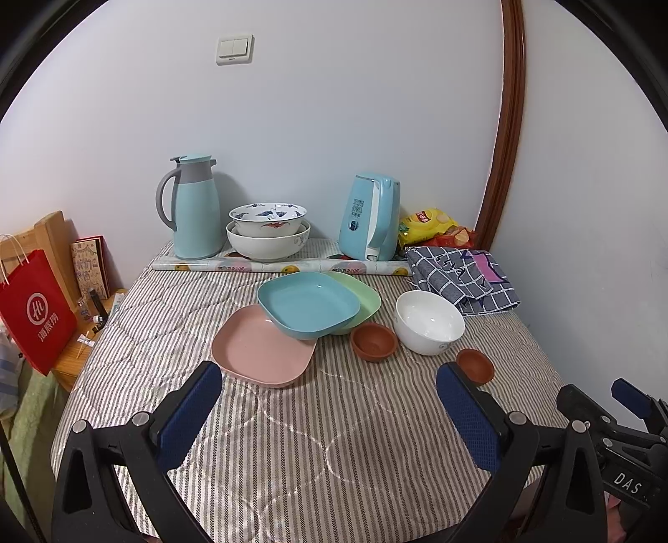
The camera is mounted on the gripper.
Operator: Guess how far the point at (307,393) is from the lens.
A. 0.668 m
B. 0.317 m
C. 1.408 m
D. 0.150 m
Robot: B
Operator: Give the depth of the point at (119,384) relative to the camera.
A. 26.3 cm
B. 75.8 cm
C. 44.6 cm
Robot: A
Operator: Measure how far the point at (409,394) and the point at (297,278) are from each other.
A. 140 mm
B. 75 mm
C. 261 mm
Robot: C
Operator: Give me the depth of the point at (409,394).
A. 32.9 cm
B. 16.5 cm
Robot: A
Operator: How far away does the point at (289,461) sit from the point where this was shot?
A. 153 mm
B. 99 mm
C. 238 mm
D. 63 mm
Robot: C
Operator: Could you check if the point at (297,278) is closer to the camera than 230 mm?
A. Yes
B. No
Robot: B
